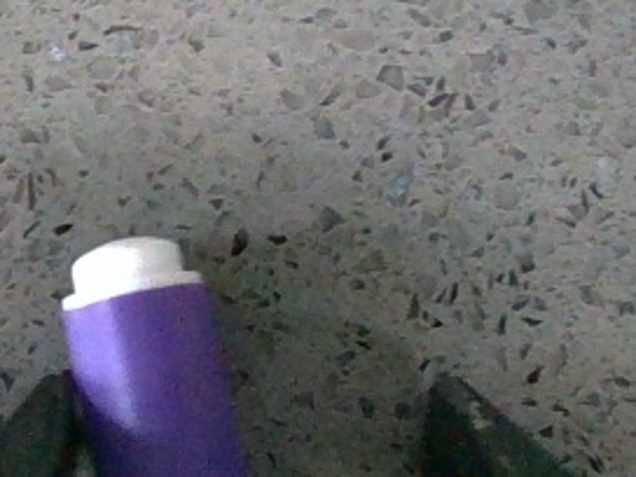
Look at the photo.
Q: i need the depth for the surface at (136, 10)
Measure in m. Round it. Answer in a sentence.
A: Its depth is about 0.11 m.
Q: How far is the surface at (333, 452) from me, looking through this camera? Measure in m. Round it. Answer in a sentence.
A: It's roughly 0.11 m from the lens.
Q: In this picture, how far from the camera is the surface at (571, 450)? Measure in m. Round it. Tell me briefly.
A: About 0.11 m.
Q: I'd like the distance from the camera to the surface at (450, 115). Measure in m. Round it. Tell me briefly.
A: 0.11 m, roughly.
Q: Tell me the distance from the viewpoint to the surface at (368, 396). Measure in m. Round it. Tell me briefly.
A: Approximately 0.11 m.
Q: Quick one: depth of the surface at (192, 433)? Measure in m. Round it. Answer in a sentence.
A: The depth is 0.09 m.
Q: If I'm looking through this camera, how far away is the surface at (576, 59)? Measure in m. Round it. Tell me briefly.
A: Roughly 0.12 m.
